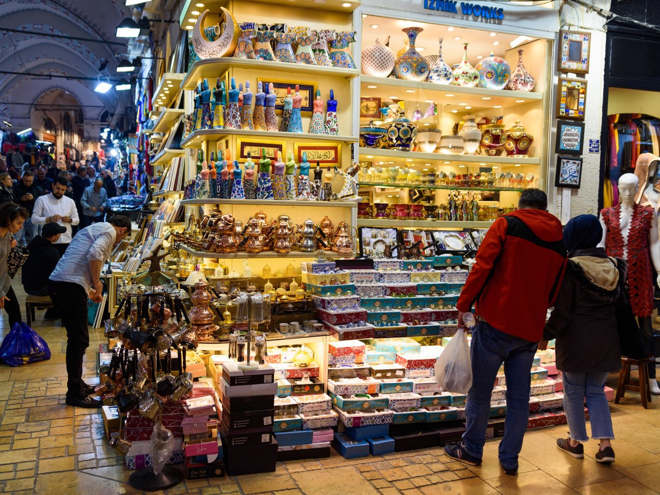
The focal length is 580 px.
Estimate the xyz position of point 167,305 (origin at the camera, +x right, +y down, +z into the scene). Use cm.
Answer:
(-105, 38, 370)

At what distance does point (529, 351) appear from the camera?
353 centimetres

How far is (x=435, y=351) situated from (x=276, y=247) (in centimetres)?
150

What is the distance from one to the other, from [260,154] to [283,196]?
0.42m

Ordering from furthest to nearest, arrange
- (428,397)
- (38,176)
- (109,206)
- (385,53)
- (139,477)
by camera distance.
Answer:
(38,176) > (109,206) > (385,53) > (428,397) > (139,477)

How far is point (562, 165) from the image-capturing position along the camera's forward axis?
19.6ft

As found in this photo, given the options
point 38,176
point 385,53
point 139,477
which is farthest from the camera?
point 38,176

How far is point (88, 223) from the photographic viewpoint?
470 inches

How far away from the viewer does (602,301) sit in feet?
12.0

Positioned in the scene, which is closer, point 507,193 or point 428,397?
point 428,397

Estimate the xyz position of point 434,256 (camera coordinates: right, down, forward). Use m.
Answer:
(0.93, 0.08, 5.13)

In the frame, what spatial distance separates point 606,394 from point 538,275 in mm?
1914

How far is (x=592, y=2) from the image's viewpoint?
6019mm

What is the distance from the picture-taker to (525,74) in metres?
6.01

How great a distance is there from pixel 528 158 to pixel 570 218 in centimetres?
79

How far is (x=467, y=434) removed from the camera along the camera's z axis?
11.9 ft

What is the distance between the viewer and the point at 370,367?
421cm

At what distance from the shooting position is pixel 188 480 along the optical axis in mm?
3342

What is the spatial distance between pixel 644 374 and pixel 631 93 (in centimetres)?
336

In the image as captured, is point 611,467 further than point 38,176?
No

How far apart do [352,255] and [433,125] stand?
193cm

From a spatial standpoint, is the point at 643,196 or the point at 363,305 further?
the point at 643,196

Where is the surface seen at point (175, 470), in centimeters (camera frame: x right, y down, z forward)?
(-91, 131, 337)
